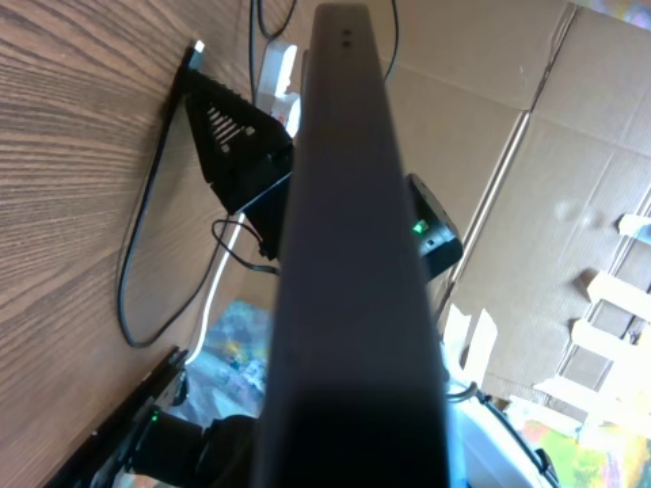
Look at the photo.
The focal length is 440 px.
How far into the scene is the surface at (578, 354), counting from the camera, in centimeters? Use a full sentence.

In this image, the depth of the surface at (578, 354) is roughly 100.4 cm.

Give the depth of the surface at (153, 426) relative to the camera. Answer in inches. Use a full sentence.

From the lens, the surface at (153, 426) is about 3.0 in away.

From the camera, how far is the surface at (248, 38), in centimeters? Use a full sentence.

In camera coordinates, the surface at (248, 38) has a depth of 43.5 cm.

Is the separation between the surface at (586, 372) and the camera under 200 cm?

Yes.

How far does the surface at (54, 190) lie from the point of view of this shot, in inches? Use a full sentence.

In this image, the depth of the surface at (54, 190) is roughly 8.8 in.

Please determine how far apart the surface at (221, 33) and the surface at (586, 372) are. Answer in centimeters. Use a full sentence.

The real-world distance between the surface at (221, 33) and the surface at (586, 372) is approximately 104.8 cm.

